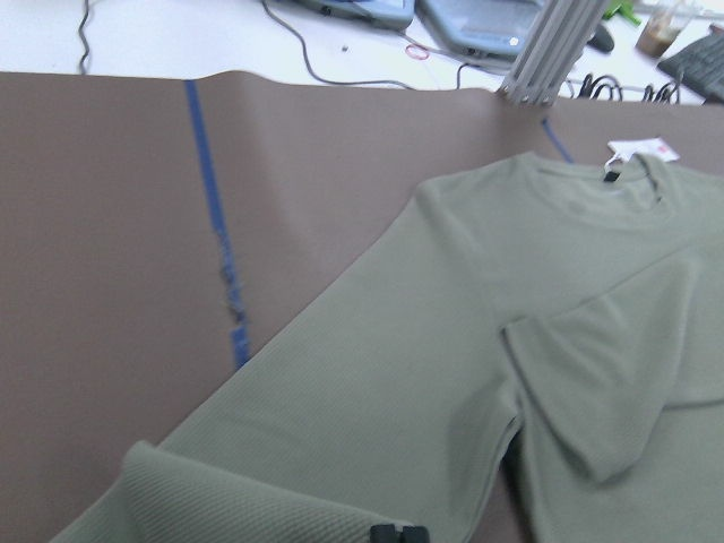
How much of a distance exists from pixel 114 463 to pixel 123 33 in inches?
25.39

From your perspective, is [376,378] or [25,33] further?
[25,33]

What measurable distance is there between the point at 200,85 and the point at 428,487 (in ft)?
1.356

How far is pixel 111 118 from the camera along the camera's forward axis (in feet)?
1.464

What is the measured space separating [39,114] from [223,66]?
0.348m

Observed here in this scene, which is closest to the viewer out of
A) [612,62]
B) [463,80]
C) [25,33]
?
[25,33]

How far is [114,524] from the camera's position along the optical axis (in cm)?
25.5

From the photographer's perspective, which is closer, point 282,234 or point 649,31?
point 282,234

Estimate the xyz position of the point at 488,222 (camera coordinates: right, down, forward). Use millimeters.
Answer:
(115, -48, 484)

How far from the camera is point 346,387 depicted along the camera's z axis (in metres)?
0.340

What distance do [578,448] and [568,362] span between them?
0.071 meters

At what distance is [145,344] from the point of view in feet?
1.064

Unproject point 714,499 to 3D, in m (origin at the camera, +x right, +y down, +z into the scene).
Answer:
(0.239, 0.153, 0.355)

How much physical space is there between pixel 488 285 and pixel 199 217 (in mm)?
235

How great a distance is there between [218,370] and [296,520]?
0.168m

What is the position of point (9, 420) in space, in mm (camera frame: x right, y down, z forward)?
(-187, 77, 277)

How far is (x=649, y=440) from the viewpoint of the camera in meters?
0.370

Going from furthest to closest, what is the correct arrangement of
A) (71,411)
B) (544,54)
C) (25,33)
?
(25,33) → (544,54) → (71,411)

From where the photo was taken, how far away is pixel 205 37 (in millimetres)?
761

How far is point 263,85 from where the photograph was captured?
53.3 cm

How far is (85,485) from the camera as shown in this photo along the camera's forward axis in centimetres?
26.7

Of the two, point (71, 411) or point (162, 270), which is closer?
point (71, 411)

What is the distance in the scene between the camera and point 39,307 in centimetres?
32.2
